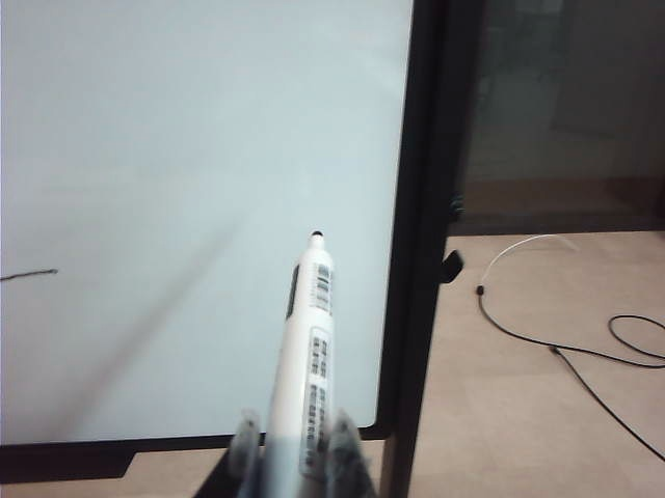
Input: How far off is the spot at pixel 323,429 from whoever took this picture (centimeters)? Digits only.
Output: 9.6
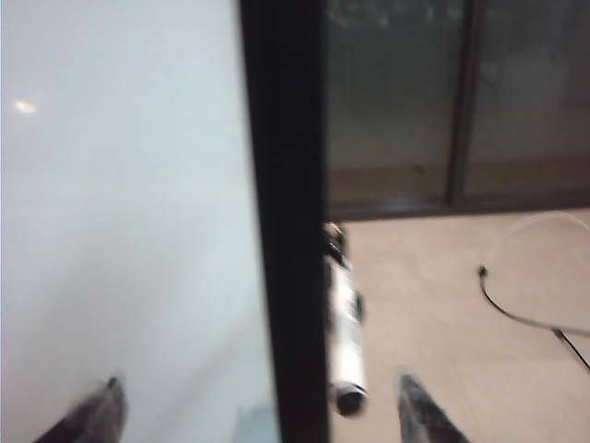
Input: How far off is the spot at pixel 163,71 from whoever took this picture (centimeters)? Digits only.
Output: 19.0
